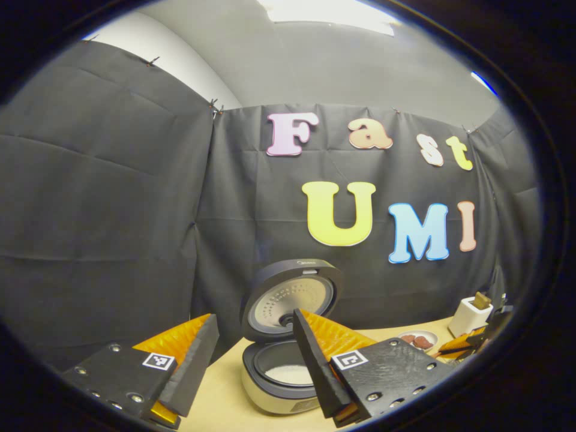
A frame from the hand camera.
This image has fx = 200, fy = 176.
1. depth of the spot at pixel (232,174)
I'd estimate 97.5cm.
2. Range to the spot at pixel (124,248)?
Roughly 49.4cm from the viewpoint.
3. How far from the spot at pixel (252,294) is the spot at pixel (196,249)?
It comes to 67.3cm.
4. If I'm looking through this camera, how far away is the spot at pixel (237,218)?
Approximately 88.8cm.
5. Which one is closer to the lens, the spot at pixel (252,294) or the spot at pixel (326,158), in this image?
Pretty sure it's the spot at pixel (252,294).
6. Tell me if the spot at pixel (196,249) is nearer to the camera than 200cm.
yep
7. I need the actual distance from the spot at pixel (232,174) to the spot at pixel (237,218), not the on-screen one.
They're about 28.7cm apart.
